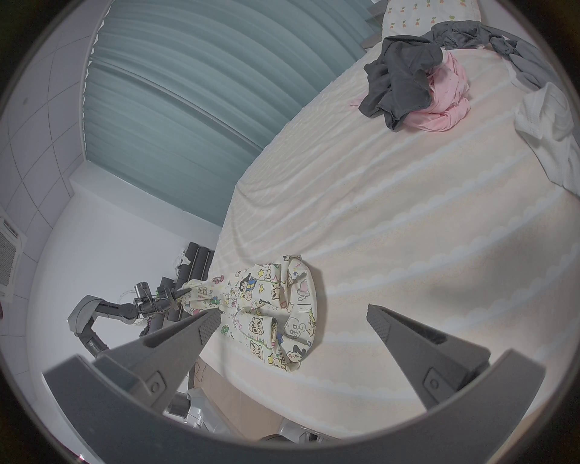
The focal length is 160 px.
From the look of it, the point at column 162, row 123 is 44 inches from the camera.
The distance from the camera to the point at column 246, row 233 comes out to 27 inches.
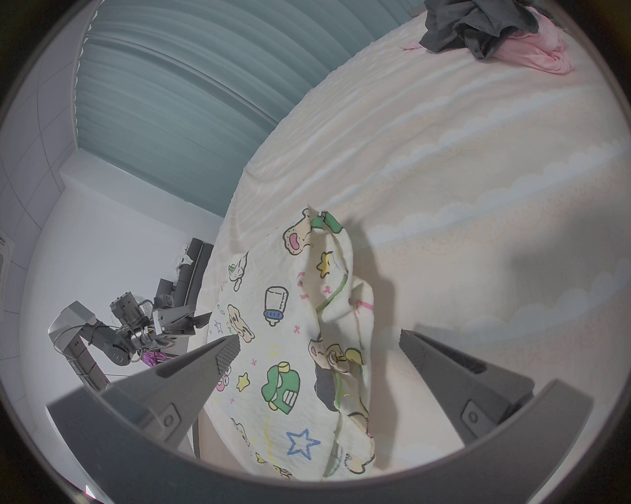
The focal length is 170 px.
From the look of it, the point at column 377, row 231 is 5 inches from the camera.
The distance from the camera to the point at column 439, row 134 comes out to 5 inches.
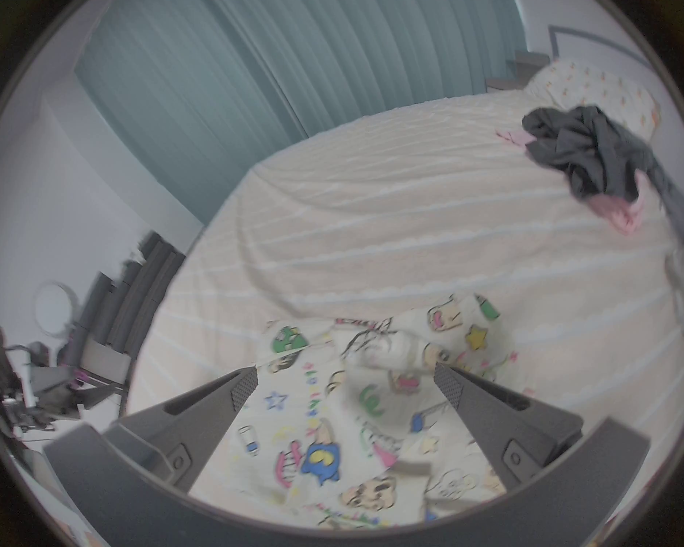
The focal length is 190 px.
From the look of it, the point at column 287, row 410 is 6 inches from the camera.
The distance from the camera to the point at column 399, row 357 comes out to 5 inches.
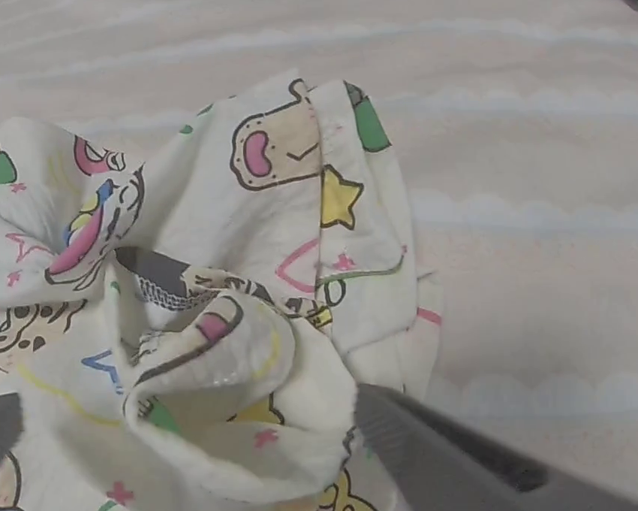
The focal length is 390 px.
From the look of it, the point at column 490, row 186 is 7 inches from the camera.
The distance from the camera to the point at column 87, row 328 comes out to 5 inches.
